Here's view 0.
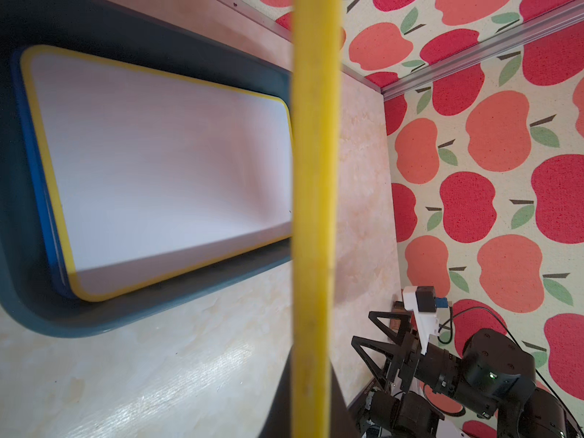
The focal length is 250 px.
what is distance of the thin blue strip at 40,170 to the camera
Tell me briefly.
0.215 m, roughly.

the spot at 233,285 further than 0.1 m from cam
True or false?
true

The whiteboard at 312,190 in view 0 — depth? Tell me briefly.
Looks like 0.051 m.

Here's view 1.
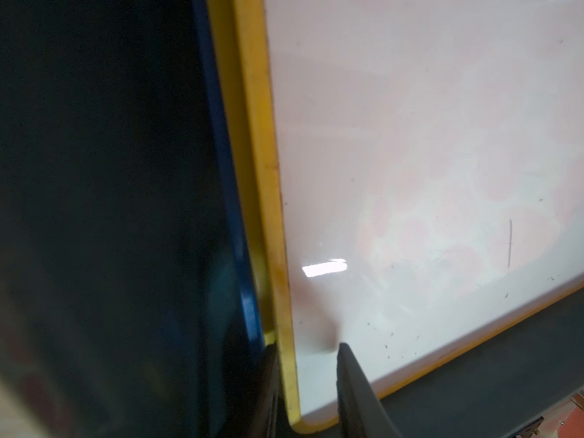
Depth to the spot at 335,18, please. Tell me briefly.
Approximately 0.051 m.

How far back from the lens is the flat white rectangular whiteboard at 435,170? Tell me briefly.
Approximately 0.074 m.

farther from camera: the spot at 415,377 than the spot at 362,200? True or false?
true

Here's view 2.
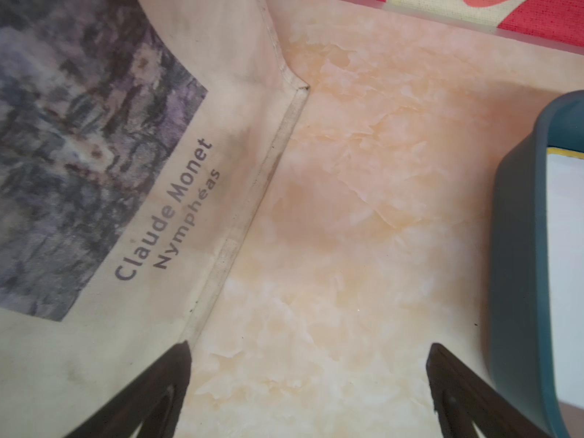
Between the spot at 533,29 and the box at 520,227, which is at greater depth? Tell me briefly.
The spot at 533,29 is farther.

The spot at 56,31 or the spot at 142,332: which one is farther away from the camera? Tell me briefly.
The spot at 142,332, it's more distant.

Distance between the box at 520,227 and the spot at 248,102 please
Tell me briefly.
Approximately 0.227 m.

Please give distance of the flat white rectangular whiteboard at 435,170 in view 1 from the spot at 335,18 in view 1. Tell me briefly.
It comes to 0.050 m.

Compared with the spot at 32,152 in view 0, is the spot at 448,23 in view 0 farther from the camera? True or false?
true

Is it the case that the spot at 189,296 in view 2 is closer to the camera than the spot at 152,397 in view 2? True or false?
false

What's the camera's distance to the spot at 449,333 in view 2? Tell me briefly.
The depth is 0.197 m.

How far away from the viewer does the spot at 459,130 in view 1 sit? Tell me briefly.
It's 0.070 m away.

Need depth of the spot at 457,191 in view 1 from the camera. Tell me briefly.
It's about 0.080 m away.

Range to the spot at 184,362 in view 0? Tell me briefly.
The camera is 0.307 m from the spot at 184,362 in view 0.

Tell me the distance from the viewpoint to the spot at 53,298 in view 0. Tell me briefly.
The spot at 53,298 in view 0 sits about 0.212 m away.

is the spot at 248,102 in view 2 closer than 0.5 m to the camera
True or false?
true

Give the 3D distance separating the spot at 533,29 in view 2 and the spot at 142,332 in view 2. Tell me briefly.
Looks like 0.527 m.

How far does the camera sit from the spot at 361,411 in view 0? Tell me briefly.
I'd estimate 0.549 m.

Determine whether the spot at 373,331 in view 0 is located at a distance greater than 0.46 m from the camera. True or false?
true

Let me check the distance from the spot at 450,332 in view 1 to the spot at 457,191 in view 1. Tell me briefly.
About 0.077 m apart.

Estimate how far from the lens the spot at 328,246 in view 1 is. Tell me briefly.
Close to 0.081 m.

